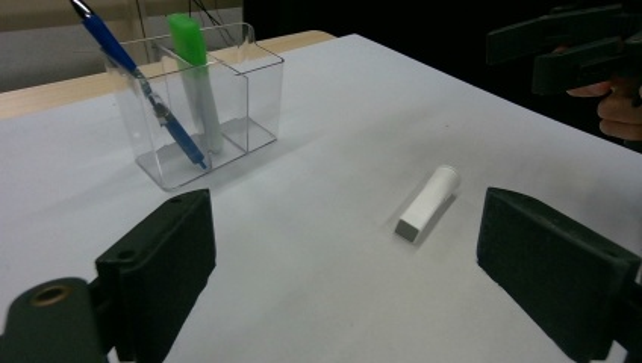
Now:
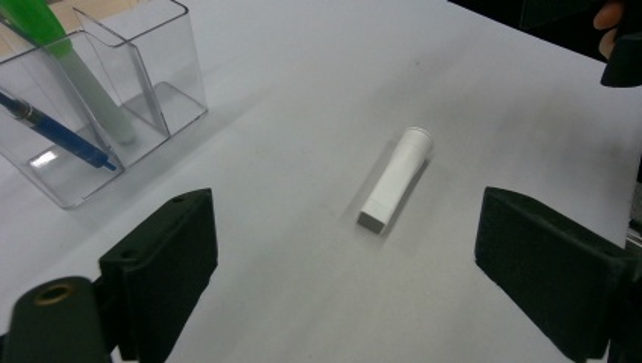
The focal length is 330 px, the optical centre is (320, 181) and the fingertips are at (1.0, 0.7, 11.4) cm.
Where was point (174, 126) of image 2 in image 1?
[252, 146]
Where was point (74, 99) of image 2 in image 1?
[197, 110]
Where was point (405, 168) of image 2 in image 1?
[436, 194]
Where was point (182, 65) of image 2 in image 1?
[268, 103]
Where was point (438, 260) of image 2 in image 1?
[463, 270]
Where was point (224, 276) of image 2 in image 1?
[283, 256]
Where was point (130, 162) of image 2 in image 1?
[216, 166]
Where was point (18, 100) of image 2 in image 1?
[163, 103]
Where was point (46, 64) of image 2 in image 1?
[185, 82]
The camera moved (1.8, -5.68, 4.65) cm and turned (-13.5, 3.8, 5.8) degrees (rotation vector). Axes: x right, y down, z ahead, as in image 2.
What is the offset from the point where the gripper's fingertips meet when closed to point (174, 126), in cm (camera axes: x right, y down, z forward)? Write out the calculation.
Match in image 1: (252, 146)
Lens distortion: small
Corrected for the turn = (252, 146) rotated by (13.5, -3.8, -5.8) degrees = (217, 72)
Disparity in y = 72 - 126 = -54 px
Pixels from centre = 72 - 181 = -109 px
Depth = (focal length × move down - pixels from centre × move ahead) / disparity = (330 × (-5.68) - (-109) × 4.65) / (-54) = (-1874.4 - (-506.85)) / (-54) = -1367.55 / (-54) = 25.3 cm
Right of the camera = (x - centre x) × depth / focal length = (174 - 320) × 25.3 / 330 = -11.2 cm
Down from the camera = (y - centre y) × depth / focal length = (126 - 181) × 25.3 / 330 = -4.2 cm
From the fingertips = (right, down, depth) - fingertips = (-11.2, -4.2, 25.3) - (1.0, 0.7, 11.4) = (-12.2, -4.9, 13.9) cm
Would the fingertips close on that exact spot? no
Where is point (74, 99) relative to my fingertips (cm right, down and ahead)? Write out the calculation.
Match in image 1: (197, 110)
Lens distortion: small
Corrected for the turn = (197, 110) rotated by (13.5, -3.8, -5.8) degrees = (149, 35)
Disparity in x = 149 - 74 = 75 px
Pixels from centre = 149 - 320 = -171 px
Depth = (focal length × move right - pixels from centre × move ahead) / disparity = (330 × 1.8 - (-171) × 4.65) / 75 = (594 - (-795.15)) / 75 = 1389.15 / 75 = 18.5 cm
Right of the camera ≈ -14.0 cm
Down from the camera ≈ -4.7 cm
From the fingertips = (right, down, depth) - fingertips = (-14.0, -4.7, 18.5) - (1.0, 0.7, 11.4) = (-15.0, -5.4, 7.1) cm
Would the fingertips close on that exact spot? no
